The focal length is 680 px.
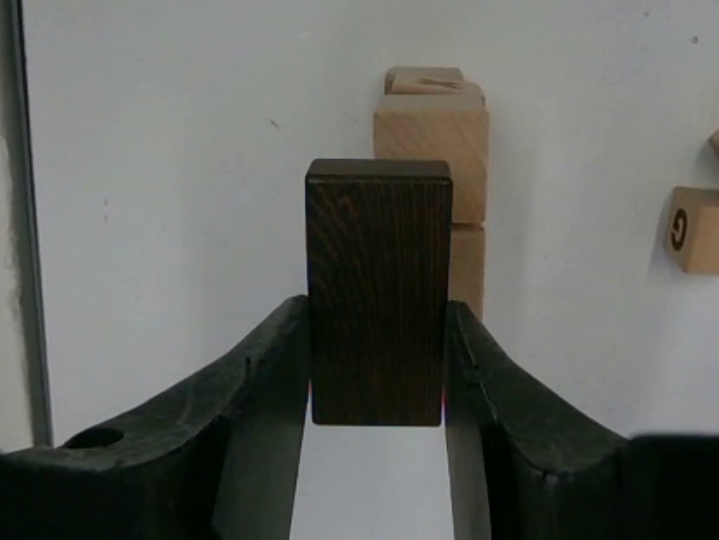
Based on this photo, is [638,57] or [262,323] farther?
[638,57]

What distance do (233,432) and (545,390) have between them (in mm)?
42

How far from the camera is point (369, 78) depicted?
28.3 centimetres

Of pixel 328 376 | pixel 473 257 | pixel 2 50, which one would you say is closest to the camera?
pixel 328 376

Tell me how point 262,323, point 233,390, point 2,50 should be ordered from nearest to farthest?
point 233,390
point 262,323
point 2,50

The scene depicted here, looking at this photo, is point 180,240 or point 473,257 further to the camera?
point 180,240

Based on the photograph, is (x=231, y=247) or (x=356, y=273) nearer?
(x=356, y=273)

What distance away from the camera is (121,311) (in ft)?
1.113

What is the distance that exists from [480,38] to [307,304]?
173 mm

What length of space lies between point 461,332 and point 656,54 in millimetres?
205

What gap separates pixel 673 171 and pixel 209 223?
0.209 meters

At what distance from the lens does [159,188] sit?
1.024 feet

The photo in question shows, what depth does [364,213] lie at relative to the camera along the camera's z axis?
0.136 meters

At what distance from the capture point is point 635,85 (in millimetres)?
272

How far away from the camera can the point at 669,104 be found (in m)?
0.273

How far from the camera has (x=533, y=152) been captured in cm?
28.8

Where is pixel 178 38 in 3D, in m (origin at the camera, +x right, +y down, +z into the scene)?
(-0.076, -0.097, 0.285)

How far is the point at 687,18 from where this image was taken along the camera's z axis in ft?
0.852

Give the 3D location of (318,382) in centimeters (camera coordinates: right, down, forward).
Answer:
(-0.9, 2.5, 15.3)

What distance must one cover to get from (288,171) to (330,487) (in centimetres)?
17.3

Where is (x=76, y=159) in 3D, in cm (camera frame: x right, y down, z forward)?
(-12.7, -5.0, 31.1)

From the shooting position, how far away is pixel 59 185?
1.038 ft
